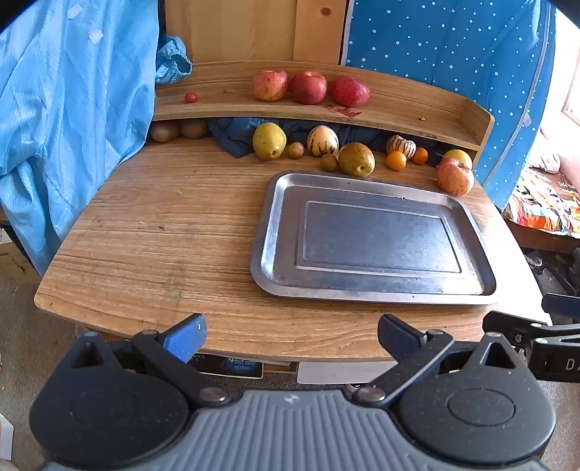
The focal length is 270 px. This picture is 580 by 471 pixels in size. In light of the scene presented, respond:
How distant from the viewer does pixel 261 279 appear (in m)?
0.25

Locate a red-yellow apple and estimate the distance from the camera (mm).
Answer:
[454,176], 358 mm

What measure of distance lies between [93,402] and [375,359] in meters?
0.23

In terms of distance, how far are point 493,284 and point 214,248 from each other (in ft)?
1.12

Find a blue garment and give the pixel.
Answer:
(65,120)

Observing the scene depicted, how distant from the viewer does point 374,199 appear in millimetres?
363

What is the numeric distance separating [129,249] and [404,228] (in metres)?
0.35

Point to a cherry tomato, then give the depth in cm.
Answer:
(190,97), 41.2 cm

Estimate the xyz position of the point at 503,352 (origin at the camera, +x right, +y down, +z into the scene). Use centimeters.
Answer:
(7.8, 3.7, 7.1)

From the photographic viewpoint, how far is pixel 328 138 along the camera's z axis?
1.307ft

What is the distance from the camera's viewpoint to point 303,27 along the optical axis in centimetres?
36.6

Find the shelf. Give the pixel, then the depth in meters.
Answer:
(399, 105), 0.461 meters

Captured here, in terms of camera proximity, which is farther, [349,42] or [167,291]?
[349,42]

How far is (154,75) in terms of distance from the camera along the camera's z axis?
13.98 inches

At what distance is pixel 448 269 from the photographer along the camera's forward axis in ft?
0.95

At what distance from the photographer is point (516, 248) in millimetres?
321

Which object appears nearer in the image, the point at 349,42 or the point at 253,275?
the point at 253,275

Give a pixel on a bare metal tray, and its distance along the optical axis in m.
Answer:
(279, 203), 0.342 m

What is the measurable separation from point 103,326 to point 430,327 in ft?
1.09

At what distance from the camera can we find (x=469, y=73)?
378 mm

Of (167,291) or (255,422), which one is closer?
(255,422)

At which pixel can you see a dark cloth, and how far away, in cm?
[236, 134], 41.0 cm

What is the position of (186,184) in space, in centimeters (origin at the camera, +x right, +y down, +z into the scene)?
(-15.5, -9.8, 36.4)
